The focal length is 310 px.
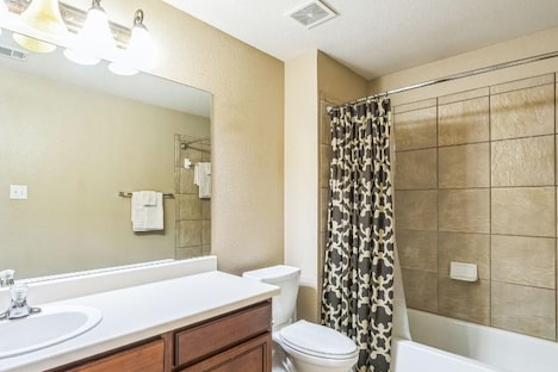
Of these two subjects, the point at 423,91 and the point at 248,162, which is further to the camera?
the point at 423,91

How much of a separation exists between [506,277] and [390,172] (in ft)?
3.60

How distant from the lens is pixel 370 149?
87.1 inches

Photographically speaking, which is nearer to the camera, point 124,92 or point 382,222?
point 124,92

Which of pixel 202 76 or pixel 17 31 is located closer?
pixel 17 31

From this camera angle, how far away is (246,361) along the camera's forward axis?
1.40m

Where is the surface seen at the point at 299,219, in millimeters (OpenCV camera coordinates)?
(145, 263, 2394)

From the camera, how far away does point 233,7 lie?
1.83m

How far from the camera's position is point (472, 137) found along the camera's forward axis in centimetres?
248

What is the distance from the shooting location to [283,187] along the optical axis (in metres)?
2.48

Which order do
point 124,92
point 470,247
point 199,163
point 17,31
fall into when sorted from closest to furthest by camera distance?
point 17,31, point 124,92, point 199,163, point 470,247

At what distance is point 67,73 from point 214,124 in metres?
0.83

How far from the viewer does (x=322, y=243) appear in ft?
7.70

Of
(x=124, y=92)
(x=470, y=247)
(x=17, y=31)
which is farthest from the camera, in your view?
(x=470, y=247)

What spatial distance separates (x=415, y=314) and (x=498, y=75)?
1.84 m

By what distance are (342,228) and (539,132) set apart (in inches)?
54.9

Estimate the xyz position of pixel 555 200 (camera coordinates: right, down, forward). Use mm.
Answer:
(1722, 102, 2164)

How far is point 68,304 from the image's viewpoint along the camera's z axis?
1.21m

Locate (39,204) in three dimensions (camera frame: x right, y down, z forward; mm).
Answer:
(-1079, 84, 1305)

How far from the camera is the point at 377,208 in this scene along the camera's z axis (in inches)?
84.8

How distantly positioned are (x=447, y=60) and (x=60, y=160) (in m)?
2.75

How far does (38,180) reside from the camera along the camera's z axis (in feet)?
4.28

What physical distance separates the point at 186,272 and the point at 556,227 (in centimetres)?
232
